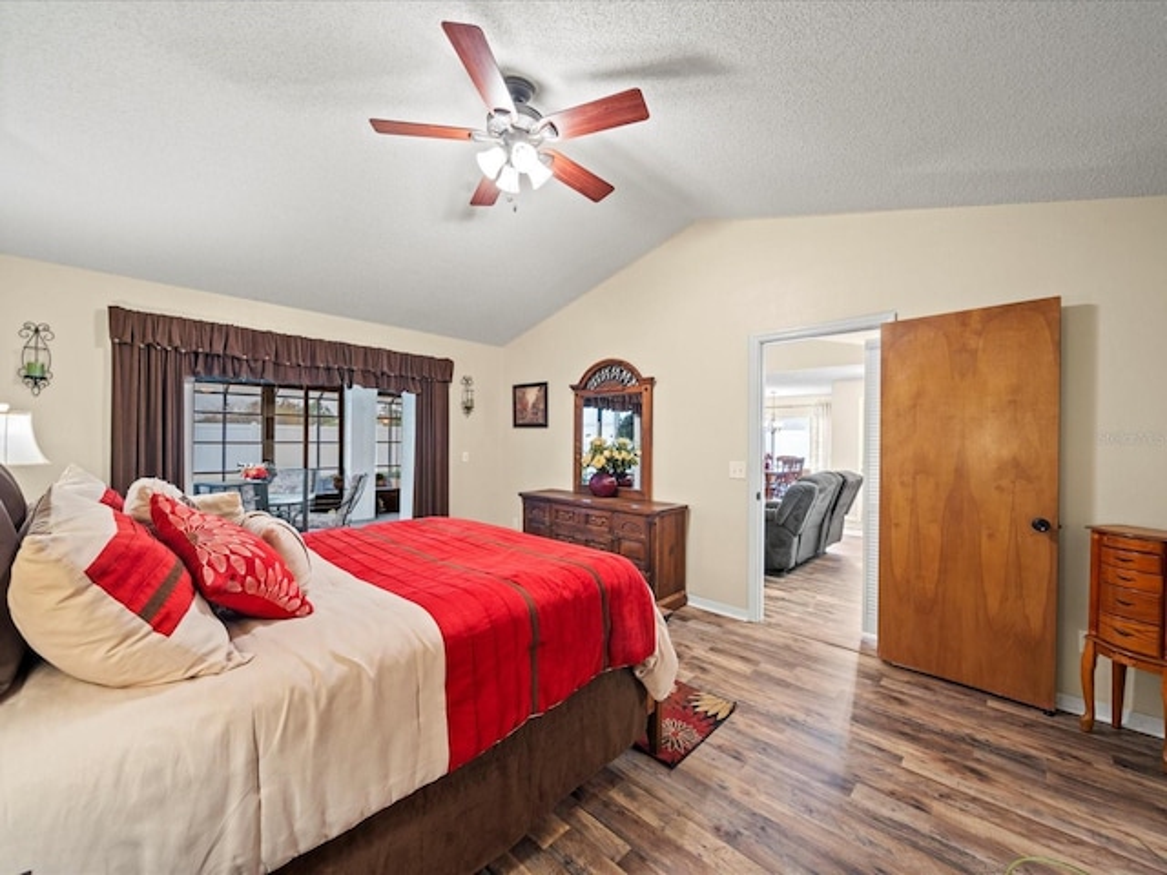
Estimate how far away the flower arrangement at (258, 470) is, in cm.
390.1
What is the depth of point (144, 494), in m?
1.588
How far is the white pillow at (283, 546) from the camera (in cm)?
160.7
